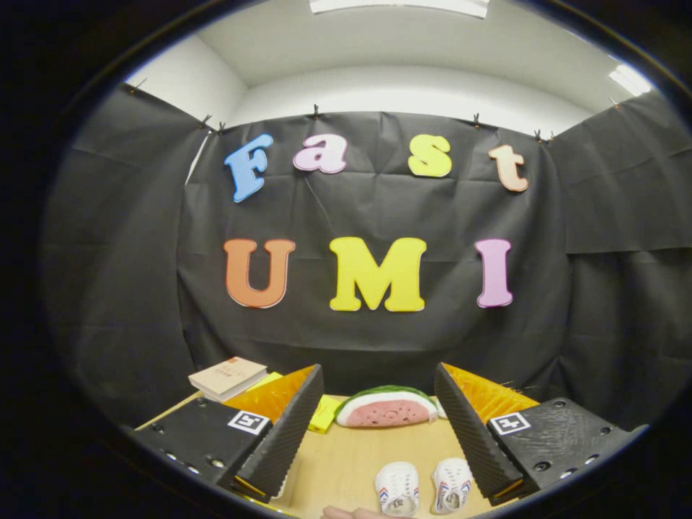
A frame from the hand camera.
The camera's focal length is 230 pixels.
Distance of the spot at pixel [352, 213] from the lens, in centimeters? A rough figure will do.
around 84 cm

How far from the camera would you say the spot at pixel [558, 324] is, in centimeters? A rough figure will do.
around 65 cm

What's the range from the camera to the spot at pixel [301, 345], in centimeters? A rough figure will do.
around 80 cm

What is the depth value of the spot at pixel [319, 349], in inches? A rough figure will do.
around 31 in

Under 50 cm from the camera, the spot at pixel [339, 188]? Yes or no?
no

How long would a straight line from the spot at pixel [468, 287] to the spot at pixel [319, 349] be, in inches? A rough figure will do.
around 24 in

